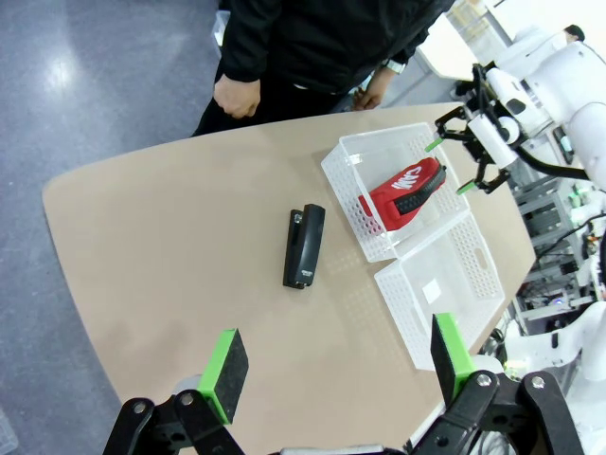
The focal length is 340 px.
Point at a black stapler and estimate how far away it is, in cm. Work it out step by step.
Location: (306, 227)
Endpoints: (298, 288), (308, 204)
Size in the image = √((308 − 298)² + (288 − 204)²) = 85 px
True size ≈ 11.8 cm
Depth = focal length × true size ÷ size in the image = 340 × 11.8 ÷ 85 = 47.2 cm
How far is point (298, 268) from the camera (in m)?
0.454
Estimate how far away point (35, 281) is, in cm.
95.9
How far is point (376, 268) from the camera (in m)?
0.580
